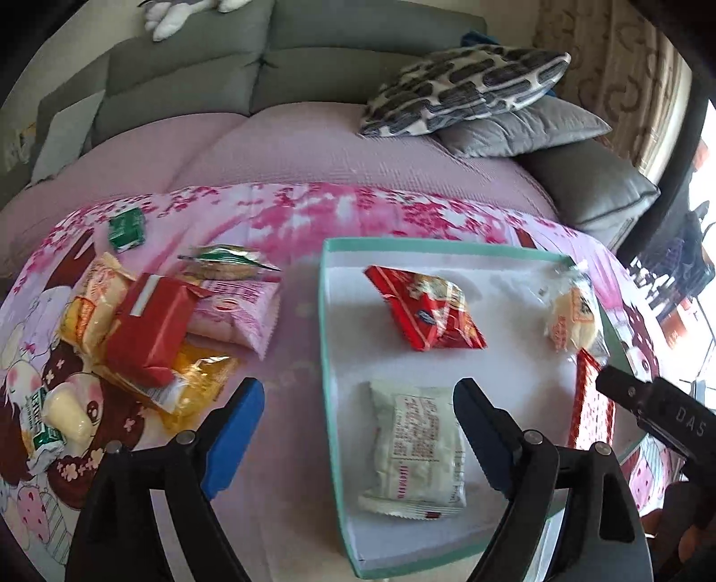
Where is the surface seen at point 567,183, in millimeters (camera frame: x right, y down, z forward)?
(427, -253, 393)

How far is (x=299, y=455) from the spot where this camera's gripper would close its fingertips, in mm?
67

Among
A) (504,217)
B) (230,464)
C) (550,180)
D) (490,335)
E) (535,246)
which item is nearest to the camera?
(230,464)

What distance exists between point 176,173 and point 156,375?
0.490 m

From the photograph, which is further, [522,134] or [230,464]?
[522,134]

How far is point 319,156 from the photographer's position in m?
0.378

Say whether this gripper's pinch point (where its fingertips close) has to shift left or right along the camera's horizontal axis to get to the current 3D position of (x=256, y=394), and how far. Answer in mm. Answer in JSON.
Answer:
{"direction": "left", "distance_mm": 40}

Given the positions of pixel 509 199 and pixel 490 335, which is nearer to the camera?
pixel 490 335

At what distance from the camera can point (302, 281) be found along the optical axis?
22.8 centimetres

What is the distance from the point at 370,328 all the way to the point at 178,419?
0.492 ft

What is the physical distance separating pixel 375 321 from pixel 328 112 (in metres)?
0.590

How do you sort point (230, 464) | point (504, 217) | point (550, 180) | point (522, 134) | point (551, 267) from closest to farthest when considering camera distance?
point (230, 464) < point (551, 267) < point (504, 217) < point (522, 134) < point (550, 180)

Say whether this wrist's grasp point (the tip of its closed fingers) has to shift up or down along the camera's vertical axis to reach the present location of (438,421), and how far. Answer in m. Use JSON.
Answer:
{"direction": "down", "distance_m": 0.033}

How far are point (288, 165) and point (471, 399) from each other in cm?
39.1

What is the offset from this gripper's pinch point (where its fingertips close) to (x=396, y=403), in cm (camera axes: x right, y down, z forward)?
(2.4, 2.2, 2.6)

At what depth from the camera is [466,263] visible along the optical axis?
0.829ft

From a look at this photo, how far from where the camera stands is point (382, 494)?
12.1 centimetres

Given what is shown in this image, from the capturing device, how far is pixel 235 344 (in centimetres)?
18.4

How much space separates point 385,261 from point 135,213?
29.9 centimetres

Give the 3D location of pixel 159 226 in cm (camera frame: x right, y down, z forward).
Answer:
(-23.6, -9.8, 25.5)

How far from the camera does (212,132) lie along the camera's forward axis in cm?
54.6

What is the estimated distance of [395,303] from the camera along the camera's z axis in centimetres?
17.0

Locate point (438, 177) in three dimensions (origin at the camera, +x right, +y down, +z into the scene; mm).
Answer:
(125, -200, 374)

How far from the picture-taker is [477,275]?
9.99 inches

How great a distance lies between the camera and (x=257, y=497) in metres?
0.128

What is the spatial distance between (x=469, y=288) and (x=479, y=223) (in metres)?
0.121

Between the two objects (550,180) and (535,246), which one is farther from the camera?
(550,180)
